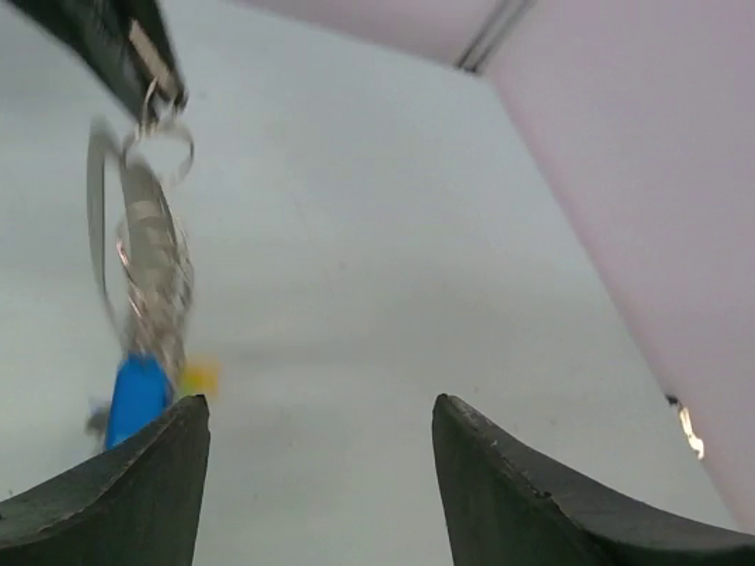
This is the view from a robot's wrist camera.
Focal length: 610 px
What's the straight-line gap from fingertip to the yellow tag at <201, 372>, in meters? Approximately 0.270 meters.
